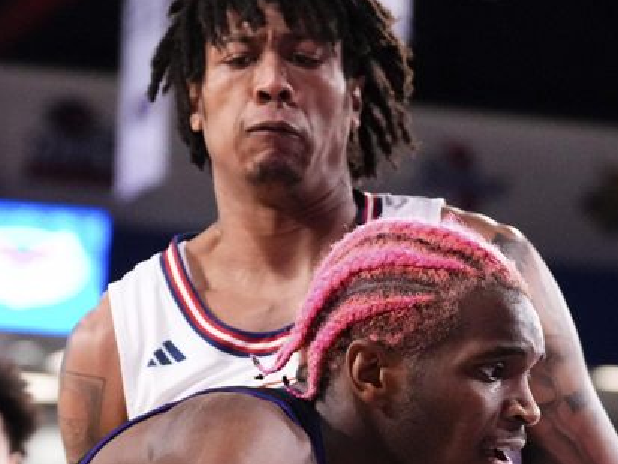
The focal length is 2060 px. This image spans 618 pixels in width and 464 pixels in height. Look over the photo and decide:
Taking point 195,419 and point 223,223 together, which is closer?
point 195,419

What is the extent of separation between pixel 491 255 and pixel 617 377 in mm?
11525

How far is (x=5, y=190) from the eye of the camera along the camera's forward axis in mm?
13170

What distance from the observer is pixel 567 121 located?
46.3 ft

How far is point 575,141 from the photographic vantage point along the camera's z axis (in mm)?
14108

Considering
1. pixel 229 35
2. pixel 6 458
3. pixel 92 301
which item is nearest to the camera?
pixel 229 35

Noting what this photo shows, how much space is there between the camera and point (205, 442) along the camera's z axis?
7.09 feet

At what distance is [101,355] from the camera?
11.6 feet

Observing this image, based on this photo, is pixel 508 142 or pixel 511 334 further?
pixel 508 142

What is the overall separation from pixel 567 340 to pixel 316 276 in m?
0.94

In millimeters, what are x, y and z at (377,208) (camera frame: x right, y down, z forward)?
(116, -39, 3487)

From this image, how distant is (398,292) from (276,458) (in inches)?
10.8

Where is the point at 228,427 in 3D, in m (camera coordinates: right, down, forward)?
(-0.09, 0.21, 2.19)

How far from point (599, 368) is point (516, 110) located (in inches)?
78.3

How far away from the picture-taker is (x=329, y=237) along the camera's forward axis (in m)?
3.43

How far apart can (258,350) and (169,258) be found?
328 mm

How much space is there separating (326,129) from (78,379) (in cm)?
65

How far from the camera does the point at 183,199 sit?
13.5 meters

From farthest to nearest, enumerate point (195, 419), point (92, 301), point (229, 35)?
point (92, 301), point (229, 35), point (195, 419)

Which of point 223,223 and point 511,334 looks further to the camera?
point 223,223

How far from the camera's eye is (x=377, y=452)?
2.43 metres

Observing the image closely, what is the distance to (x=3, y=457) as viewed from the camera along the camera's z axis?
16.6 feet

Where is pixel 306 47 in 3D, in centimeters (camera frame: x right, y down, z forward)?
(0, -30, 336)
